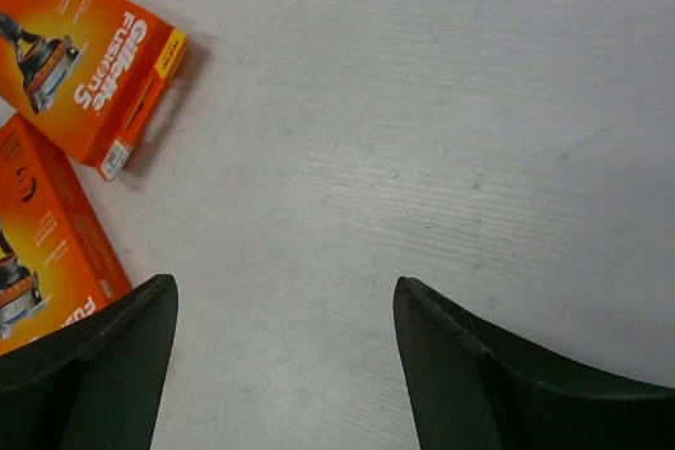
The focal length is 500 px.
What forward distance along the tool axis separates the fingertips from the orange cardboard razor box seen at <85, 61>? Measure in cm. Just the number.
19.1
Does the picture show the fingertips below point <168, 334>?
no
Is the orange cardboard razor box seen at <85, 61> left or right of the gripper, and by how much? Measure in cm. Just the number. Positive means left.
+12.1
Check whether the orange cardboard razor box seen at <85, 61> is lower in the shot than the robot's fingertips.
no
